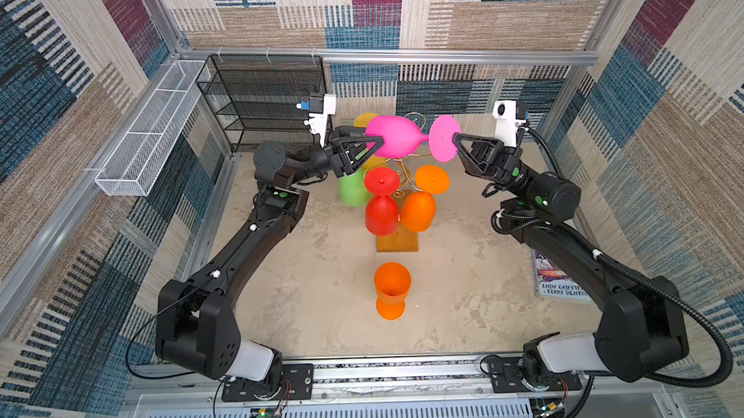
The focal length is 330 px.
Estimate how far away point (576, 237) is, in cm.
53.4
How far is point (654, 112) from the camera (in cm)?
77.0
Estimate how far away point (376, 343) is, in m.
0.81
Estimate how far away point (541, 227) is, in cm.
56.9
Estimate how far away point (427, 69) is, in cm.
104.5
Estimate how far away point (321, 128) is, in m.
0.58
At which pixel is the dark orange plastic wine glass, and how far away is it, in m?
(392, 281), 0.796 m
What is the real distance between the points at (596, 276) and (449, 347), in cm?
44.4
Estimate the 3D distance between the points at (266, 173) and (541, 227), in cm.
47.7
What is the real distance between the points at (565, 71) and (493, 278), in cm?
70.2
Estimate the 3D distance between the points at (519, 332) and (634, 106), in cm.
64.0
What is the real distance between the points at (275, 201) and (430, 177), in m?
0.33
